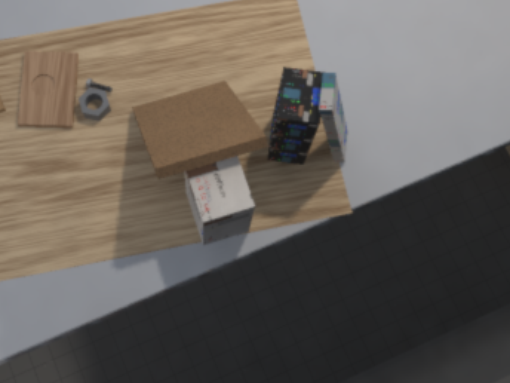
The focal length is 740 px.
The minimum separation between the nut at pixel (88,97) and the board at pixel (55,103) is 0.8 centimeters.
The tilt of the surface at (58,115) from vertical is 90°.
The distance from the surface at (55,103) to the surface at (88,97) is 4.7 centimeters.
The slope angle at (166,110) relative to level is 44°.
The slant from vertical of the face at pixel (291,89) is 90°.
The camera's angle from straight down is 17°.
